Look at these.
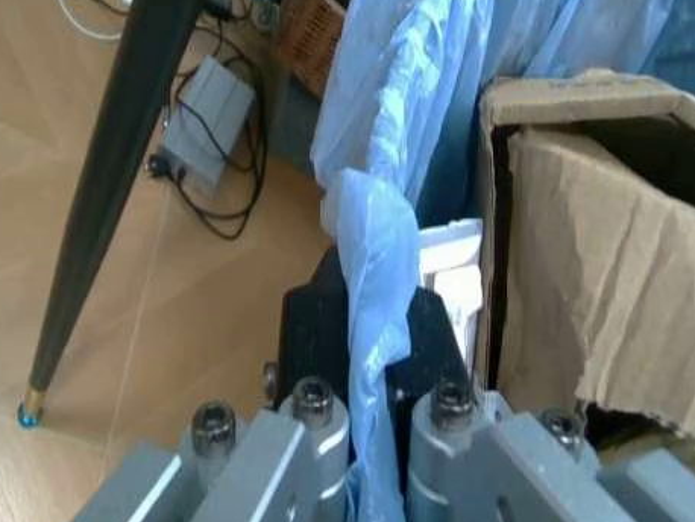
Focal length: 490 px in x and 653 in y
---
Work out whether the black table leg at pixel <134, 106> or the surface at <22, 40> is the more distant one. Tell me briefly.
The surface at <22, 40> is more distant.
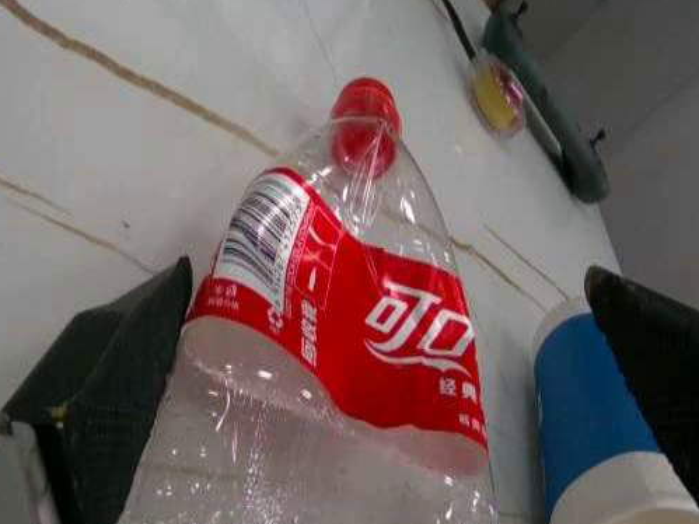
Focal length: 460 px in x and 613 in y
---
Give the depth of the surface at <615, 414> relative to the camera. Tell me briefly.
About 7.7 inches from the camera.
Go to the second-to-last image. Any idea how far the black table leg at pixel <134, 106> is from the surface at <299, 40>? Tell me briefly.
It comes to 29.0 inches.
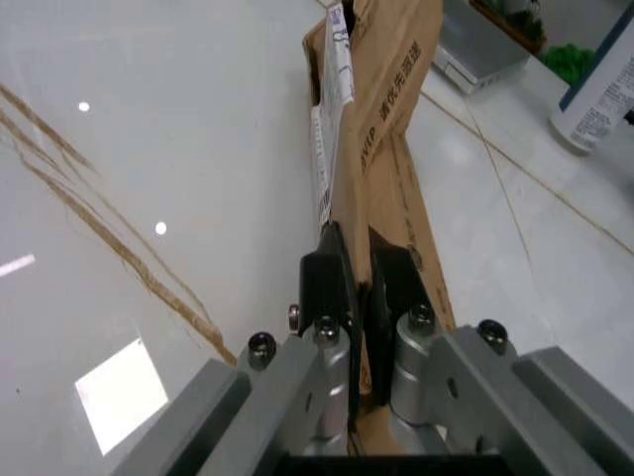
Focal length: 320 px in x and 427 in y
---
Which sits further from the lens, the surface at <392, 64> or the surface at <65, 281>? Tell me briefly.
Looks like the surface at <392, 64>.
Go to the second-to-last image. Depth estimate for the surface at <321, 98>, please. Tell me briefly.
It's roughly 9.2 inches from the lens.
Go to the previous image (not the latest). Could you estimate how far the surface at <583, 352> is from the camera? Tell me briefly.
Maybe 9.0 inches.
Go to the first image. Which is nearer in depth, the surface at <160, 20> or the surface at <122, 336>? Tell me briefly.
Closer: the surface at <160, 20>
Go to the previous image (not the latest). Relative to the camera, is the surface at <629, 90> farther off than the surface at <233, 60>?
Yes
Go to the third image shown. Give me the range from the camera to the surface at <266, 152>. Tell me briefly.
I'd estimate 8.8 inches.
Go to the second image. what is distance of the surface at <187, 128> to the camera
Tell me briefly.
Looks like 6.4 inches.
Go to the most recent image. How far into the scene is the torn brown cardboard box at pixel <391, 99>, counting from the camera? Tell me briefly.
Depth: 7.5 inches.
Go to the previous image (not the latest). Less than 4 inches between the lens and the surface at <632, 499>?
No
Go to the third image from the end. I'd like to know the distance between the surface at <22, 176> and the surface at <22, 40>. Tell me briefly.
Around 10.0 inches, point to point.
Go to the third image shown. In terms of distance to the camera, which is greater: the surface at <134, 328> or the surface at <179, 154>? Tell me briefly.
The surface at <179, 154> is more distant.
